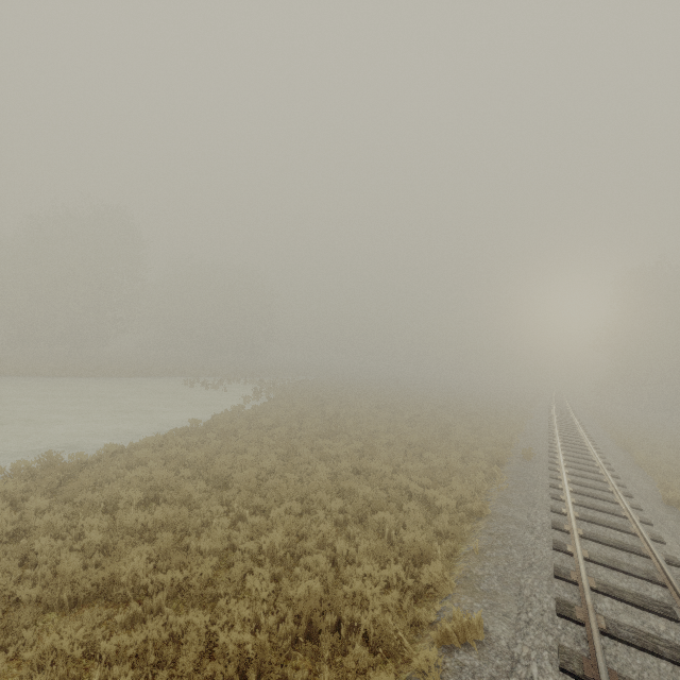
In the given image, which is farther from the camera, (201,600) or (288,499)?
(288,499)

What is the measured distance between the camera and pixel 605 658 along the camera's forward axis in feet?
15.3

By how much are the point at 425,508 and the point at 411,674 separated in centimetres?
601

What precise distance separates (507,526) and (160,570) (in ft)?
27.3

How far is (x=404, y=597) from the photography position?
21.3 ft

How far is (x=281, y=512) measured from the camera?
28.4 feet

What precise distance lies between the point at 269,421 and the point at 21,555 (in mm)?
11488

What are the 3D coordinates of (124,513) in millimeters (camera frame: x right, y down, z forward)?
(-5117, 4131, 8086)

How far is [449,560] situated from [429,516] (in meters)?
1.96

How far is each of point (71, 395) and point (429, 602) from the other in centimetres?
2605

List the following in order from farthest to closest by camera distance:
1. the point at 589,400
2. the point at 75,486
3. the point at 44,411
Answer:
1. the point at 589,400
2. the point at 44,411
3. the point at 75,486

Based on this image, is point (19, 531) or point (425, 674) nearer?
point (425, 674)

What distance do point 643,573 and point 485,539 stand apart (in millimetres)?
3062

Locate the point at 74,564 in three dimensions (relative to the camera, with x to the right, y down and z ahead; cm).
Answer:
(-464, 393, 595)

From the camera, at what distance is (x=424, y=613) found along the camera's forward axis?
20.4ft

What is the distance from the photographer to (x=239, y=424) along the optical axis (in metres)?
17.1

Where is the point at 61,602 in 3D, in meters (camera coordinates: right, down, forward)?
(-4.58, 4.31, 5.58)

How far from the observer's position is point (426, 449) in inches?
648

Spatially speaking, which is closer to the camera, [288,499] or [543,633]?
[543,633]

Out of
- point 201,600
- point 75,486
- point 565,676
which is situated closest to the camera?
point 565,676

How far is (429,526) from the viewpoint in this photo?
9055 mm
